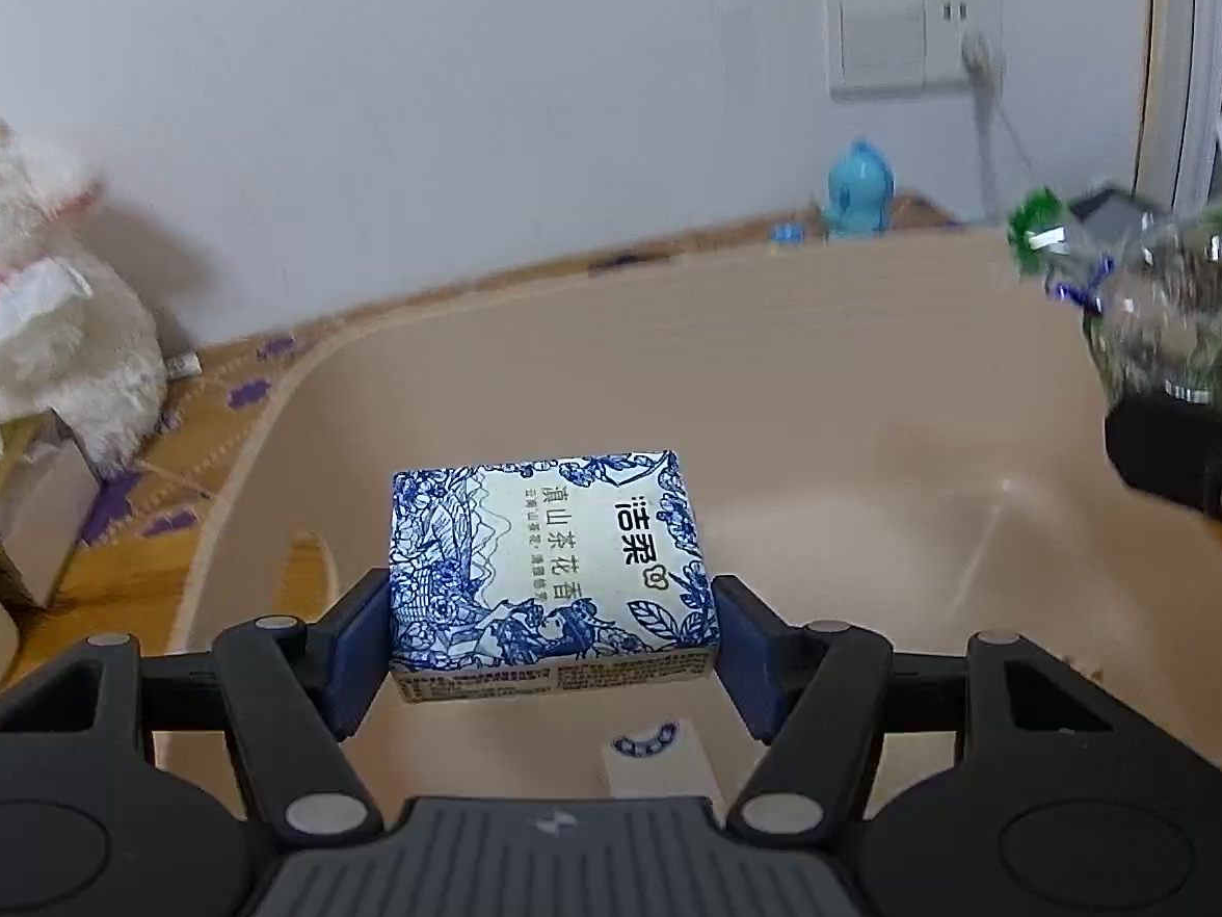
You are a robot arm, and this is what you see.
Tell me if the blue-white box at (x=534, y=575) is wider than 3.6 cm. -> yes
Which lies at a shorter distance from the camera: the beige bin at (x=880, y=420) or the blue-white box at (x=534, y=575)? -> the blue-white box
